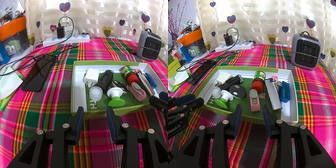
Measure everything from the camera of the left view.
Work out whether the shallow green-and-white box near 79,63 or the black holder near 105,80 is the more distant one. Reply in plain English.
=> For the shallow green-and-white box near 79,63 versus the black holder near 105,80, the deeper object is the shallow green-and-white box.
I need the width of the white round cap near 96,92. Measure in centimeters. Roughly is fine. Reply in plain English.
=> Edge to edge, the white round cap near 96,92 spans 3 centimeters.
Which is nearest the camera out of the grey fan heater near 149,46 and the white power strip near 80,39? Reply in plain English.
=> Between the grey fan heater near 149,46 and the white power strip near 80,39, the lens is nearest to the grey fan heater.
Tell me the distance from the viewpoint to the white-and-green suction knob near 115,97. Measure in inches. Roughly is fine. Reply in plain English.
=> The distance between the lens and the white-and-green suction knob near 115,97 is 6 inches.
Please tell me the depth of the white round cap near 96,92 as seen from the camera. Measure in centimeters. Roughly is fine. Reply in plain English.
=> The distance from the camera to the white round cap near 96,92 is 18 centimeters.
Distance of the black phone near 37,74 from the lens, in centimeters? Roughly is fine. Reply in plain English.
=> Along the camera's viewing axis, the black phone near 37,74 is 22 centimeters out.
